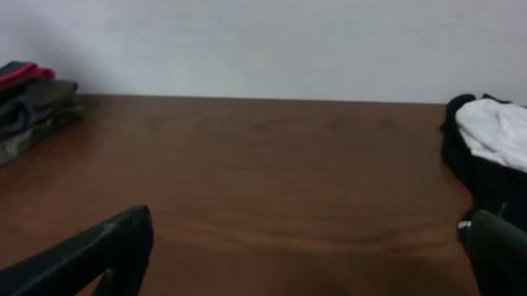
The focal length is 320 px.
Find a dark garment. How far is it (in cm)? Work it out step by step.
Position in the image: (43, 95)
Edges: (20, 85), (41, 120)
Size in the image = √((41 - 20)² + (120 - 85)²) = 41 px
Actual size ≈ 6.1 cm
Depth = focal length · actual size / size in the image = 320 · 6.1 / 41 = 47.6 cm
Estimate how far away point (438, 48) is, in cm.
56.6
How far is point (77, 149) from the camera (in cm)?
50.3
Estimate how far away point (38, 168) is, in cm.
46.2
